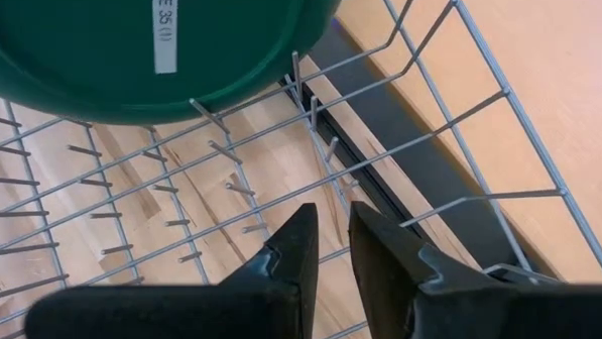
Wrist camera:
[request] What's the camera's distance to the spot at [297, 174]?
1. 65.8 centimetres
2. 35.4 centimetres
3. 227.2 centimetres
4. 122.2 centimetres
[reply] 2.
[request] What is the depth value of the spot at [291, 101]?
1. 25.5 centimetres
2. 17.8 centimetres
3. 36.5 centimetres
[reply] 3.
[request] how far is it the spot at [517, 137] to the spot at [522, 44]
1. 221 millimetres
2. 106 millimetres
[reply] 2.
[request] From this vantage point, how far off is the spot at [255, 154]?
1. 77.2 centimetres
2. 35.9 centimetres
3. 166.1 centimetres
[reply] 2.
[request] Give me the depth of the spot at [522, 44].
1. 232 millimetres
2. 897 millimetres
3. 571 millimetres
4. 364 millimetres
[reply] 4.
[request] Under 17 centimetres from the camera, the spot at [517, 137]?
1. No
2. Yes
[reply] 1.
